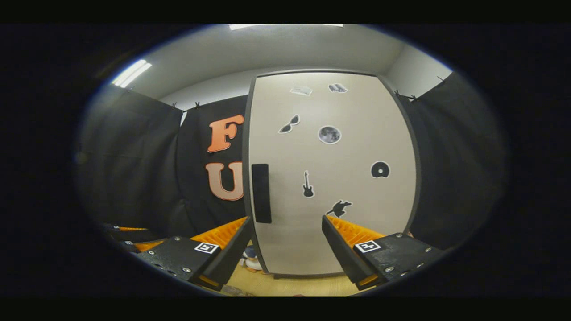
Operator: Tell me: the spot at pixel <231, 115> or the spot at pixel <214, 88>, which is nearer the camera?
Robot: spot at pixel <231, 115>
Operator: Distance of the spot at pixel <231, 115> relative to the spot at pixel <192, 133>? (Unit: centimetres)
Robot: 42.5
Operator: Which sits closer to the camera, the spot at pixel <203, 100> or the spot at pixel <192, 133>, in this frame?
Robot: spot at pixel <192, 133>
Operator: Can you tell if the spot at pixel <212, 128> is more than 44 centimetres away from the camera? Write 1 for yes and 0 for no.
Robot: 1
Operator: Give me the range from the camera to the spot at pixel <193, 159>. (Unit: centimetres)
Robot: 102.4
